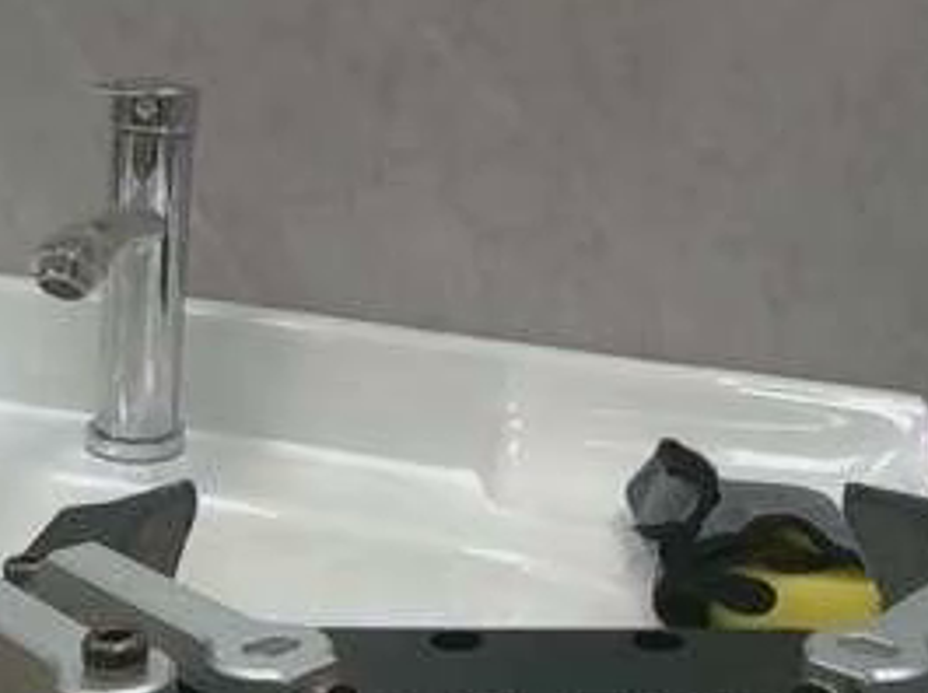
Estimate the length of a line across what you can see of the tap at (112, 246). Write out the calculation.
Physical size ≈ 19.4 cm
Edges: (104, 455), (120, 81)
Size in pixels = √((120 − 104)² + (455 − 81)²) = 374 px
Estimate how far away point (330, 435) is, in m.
0.738
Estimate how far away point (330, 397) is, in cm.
74.0
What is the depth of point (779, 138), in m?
0.732
